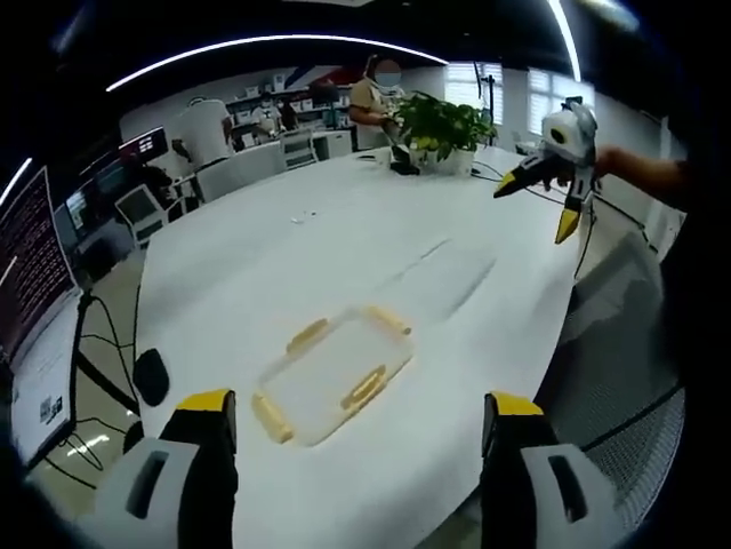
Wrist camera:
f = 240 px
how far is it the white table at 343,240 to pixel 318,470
403 mm.
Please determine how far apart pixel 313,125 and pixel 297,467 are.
5201 mm.
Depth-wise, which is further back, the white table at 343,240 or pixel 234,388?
The white table at 343,240.
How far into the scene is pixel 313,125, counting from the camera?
4051 mm.
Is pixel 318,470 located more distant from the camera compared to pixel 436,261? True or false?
False.
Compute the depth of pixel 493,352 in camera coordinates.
259 mm.
